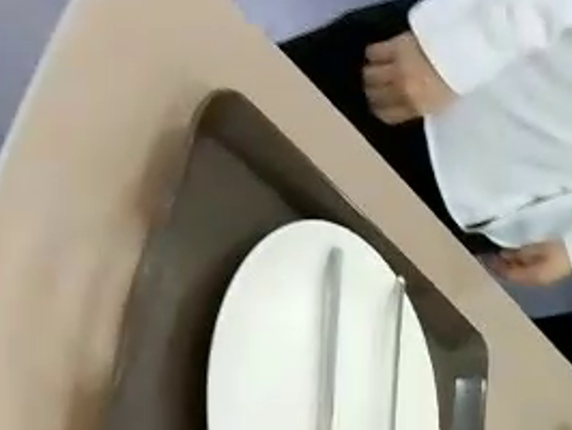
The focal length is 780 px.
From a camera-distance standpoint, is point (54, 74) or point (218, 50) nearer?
point (54, 74)

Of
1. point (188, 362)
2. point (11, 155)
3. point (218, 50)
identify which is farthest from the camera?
point (218, 50)

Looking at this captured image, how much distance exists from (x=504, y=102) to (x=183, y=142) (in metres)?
0.43

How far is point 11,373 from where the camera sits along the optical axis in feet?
1.13

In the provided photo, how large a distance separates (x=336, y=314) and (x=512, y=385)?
0.35m

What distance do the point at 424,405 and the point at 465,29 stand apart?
311 mm

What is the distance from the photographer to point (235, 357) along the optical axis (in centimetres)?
43.7

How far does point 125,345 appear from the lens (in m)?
0.39

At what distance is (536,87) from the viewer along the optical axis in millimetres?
756

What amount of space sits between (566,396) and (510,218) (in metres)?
0.26

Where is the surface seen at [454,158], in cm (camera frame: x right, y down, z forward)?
(18.2, -6.4, 83.7)

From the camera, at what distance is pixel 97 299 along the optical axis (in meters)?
0.39

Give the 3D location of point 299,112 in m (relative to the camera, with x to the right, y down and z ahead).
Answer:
(0.009, -0.075, 0.572)

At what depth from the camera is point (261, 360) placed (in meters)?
0.46

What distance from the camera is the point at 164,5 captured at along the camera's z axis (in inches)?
18.76

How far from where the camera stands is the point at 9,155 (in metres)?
0.37

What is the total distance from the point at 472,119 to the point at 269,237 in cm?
40.5

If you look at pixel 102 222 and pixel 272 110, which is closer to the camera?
pixel 102 222

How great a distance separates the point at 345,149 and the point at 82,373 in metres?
0.31

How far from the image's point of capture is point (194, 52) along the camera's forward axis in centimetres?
49.2

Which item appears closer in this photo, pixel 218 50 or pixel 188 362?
pixel 188 362

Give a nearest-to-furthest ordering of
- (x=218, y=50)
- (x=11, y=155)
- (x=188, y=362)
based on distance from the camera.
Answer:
1. (x=11, y=155)
2. (x=188, y=362)
3. (x=218, y=50)

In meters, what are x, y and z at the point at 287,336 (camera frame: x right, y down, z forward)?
(0.000, 0.076, 0.487)
